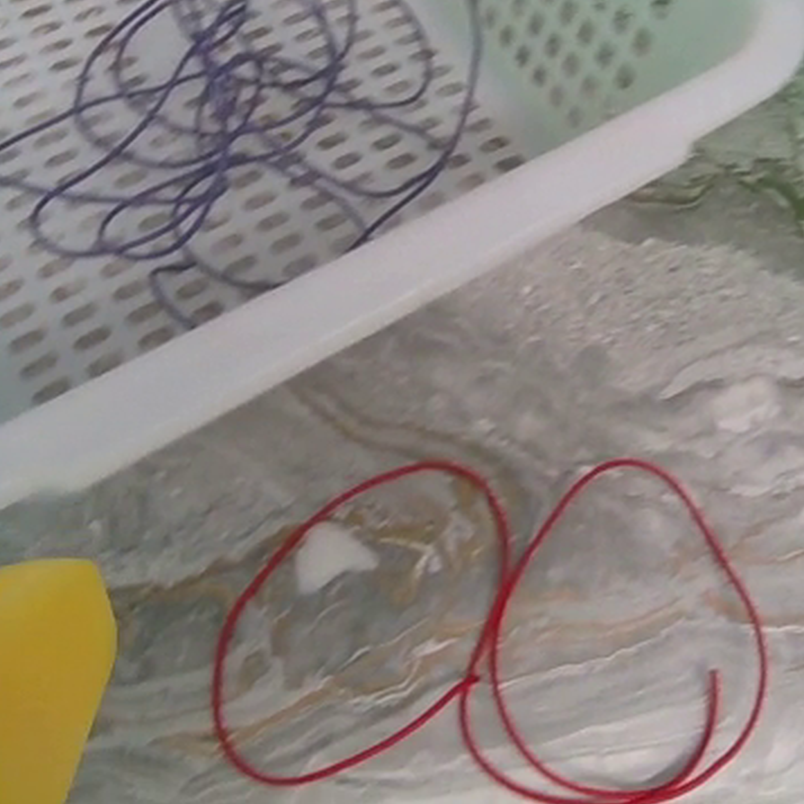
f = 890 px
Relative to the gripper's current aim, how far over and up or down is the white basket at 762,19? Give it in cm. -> Needs 5.2 centimeters right and 3.6 centimeters up to point at the white basket at 762,19.
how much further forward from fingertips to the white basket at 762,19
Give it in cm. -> 15.3 centimeters or so.
